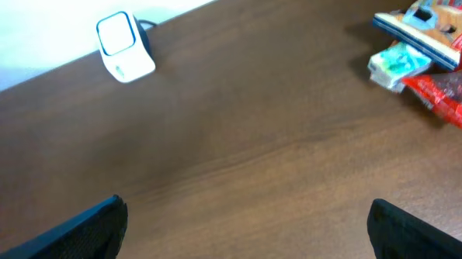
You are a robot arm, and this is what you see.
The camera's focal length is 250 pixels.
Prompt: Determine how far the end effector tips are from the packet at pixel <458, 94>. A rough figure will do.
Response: Approximately 15 in

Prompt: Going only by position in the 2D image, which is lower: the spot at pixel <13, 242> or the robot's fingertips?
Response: The spot at pixel <13, 242>

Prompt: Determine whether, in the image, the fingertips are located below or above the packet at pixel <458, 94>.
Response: Below

